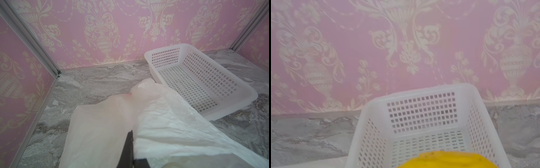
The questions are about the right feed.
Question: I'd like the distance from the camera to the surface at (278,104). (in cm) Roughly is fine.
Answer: 77

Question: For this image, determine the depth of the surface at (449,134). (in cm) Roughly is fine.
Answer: 51

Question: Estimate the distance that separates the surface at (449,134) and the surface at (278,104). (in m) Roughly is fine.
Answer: 0.58

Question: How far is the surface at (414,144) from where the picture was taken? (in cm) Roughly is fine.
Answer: 51

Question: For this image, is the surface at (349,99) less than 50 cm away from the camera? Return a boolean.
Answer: False

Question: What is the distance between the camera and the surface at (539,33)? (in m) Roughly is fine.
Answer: 0.47

